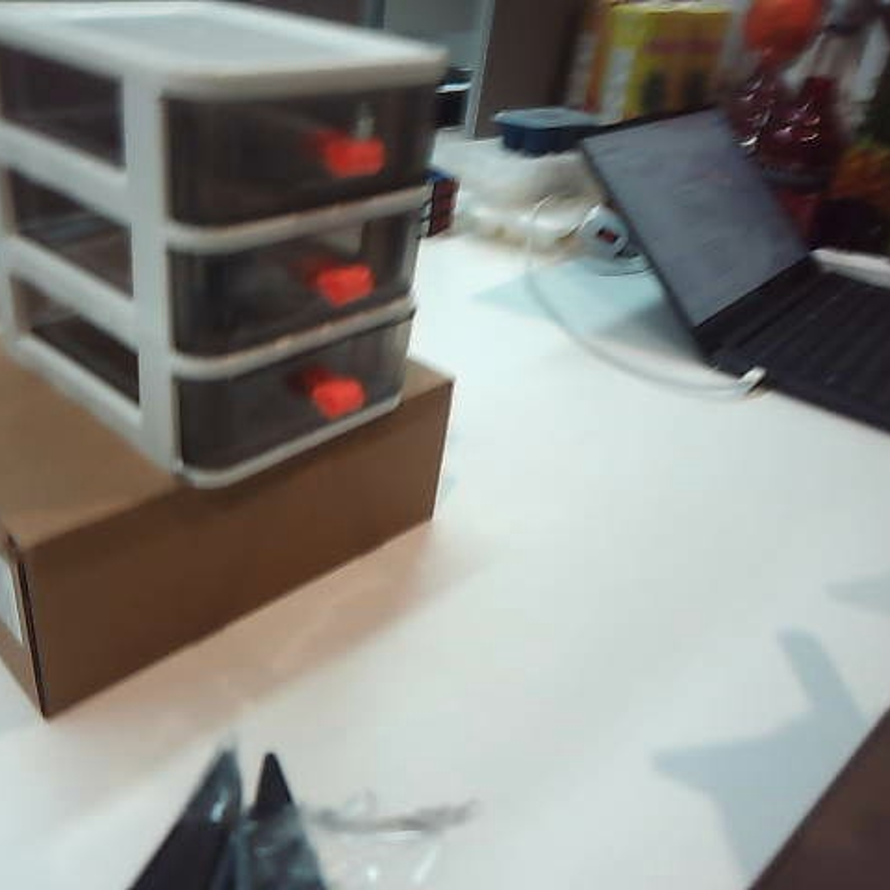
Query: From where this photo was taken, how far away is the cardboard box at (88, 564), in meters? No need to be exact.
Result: 0.32 m.
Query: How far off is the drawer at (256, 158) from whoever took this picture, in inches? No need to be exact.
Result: 12 in.
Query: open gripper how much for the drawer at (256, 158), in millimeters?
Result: 39 mm.
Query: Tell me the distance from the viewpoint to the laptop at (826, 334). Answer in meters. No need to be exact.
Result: 0.72 m.
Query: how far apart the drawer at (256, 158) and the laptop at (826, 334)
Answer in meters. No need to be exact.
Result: 0.61 m.
